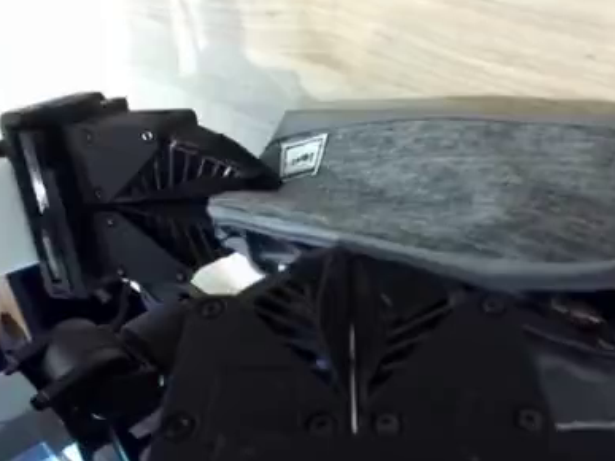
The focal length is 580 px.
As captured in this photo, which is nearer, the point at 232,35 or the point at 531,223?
the point at 531,223

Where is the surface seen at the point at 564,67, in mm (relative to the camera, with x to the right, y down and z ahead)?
(99, -63, 217)

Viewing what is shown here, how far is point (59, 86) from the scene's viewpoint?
1.848ft

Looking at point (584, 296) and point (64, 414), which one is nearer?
point (584, 296)

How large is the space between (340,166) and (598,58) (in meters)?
0.112

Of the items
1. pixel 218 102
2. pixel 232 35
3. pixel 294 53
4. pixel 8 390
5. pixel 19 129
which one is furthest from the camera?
pixel 8 390

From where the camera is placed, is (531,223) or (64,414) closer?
(531,223)

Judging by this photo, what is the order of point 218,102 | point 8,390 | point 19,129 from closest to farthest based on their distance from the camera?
point 19,129 < point 218,102 < point 8,390

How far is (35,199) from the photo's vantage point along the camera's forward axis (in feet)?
0.982

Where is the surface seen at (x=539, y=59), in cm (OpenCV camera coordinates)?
(9.2, -6.8, 22.3)

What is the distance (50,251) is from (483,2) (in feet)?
0.793

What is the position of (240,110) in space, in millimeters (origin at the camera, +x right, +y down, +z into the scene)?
(-43, -78, 378)

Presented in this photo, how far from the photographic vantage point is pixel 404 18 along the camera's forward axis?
0.259m

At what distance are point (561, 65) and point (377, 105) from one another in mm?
99

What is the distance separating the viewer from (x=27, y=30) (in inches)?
22.03

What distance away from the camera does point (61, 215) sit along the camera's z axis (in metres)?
0.299

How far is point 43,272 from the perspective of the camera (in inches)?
12.58

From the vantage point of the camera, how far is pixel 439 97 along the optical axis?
0.866 ft

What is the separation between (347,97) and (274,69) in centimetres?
5.6

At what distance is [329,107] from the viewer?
0.319m

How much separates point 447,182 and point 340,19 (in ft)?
0.392

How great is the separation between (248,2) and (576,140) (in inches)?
8.18

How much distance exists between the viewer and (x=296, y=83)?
33.0 cm
